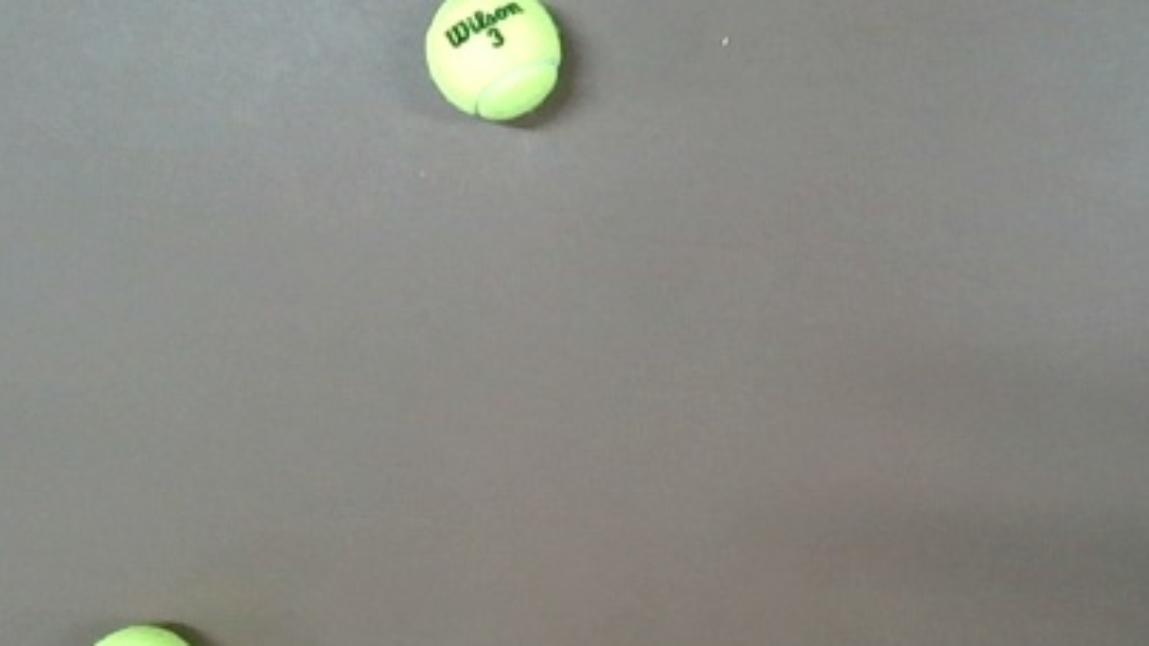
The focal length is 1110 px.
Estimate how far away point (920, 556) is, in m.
0.664
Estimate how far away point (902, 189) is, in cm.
62.2
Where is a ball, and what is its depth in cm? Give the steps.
Location: (493, 38)
Edge pixels: (428, 52), (558, 52)
Size in the image = 558 - 428 = 130 px
Real size ≈ 6.6 cm
Depth = focal length × real size / size in the image = 1110 × 6.6 / 130 = 56.4 cm
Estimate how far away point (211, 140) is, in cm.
62.0
